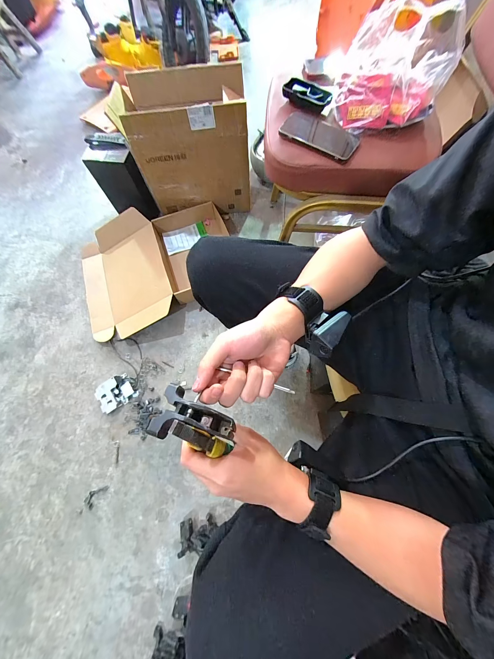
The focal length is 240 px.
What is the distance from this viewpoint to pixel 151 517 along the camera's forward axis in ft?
2.284

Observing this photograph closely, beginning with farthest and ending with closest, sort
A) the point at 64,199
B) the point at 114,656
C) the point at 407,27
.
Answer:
the point at 64,199
the point at 114,656
the point at 407,27

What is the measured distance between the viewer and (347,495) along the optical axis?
280 mm

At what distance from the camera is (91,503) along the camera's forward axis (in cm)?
70.0

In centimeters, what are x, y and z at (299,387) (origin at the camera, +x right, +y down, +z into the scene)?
(16.9, 18.7, 78.4)

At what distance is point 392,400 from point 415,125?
0.572 meters

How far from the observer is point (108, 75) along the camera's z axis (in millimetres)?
1245

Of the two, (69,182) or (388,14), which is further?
(69,182)

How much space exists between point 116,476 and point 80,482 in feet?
0.345

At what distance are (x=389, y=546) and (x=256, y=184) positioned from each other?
4.218 ft

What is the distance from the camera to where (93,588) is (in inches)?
25.07

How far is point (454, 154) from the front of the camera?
0.247 m

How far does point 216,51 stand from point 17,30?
1.092m

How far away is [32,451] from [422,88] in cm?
135.2

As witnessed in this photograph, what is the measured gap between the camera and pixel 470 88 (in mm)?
868

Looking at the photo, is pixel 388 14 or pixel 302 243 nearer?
pixel 388 14

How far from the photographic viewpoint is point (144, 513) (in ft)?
2.291

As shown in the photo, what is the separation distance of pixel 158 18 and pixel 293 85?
171.0 cm

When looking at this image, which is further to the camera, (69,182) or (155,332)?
(69,182)

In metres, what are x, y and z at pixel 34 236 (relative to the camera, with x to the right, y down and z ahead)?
(-0.922, -0.403, 1.044)

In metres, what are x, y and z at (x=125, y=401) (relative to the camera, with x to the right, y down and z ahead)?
(-0.398, 0.236, 0.789)

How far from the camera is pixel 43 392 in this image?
0.815 meters

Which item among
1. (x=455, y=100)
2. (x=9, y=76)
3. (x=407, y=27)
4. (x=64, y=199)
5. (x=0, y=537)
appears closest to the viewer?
(x=407, y=27)
